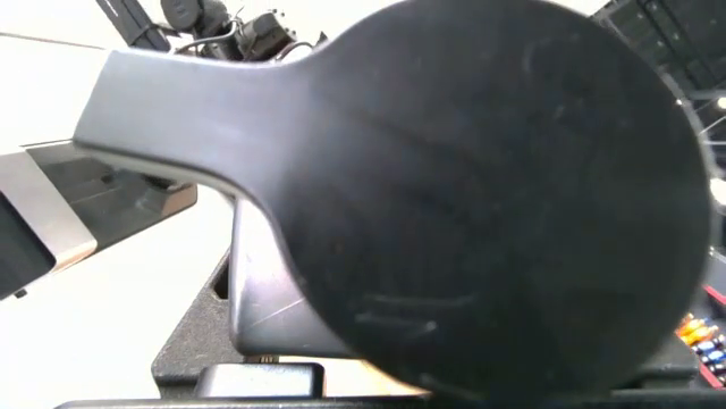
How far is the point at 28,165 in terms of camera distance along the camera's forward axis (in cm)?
41.7

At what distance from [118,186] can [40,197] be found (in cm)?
9.0

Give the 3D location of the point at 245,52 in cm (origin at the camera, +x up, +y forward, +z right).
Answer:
(19.4, 47.1, -14.9)

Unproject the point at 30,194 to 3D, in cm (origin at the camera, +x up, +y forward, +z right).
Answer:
(1.1, 40.5, -36.6)

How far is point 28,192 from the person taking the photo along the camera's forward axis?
0.41 metres

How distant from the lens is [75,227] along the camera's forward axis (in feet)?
1.42

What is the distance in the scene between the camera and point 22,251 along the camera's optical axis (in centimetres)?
38.3

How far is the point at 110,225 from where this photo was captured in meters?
0.47

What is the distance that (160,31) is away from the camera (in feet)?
1.55

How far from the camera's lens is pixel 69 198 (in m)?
0.44

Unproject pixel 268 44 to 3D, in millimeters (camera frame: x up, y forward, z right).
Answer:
(201, 465, -118)

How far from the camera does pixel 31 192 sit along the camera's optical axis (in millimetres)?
407

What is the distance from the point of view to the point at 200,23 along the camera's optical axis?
0.46m

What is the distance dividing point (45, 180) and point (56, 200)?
0.086ft
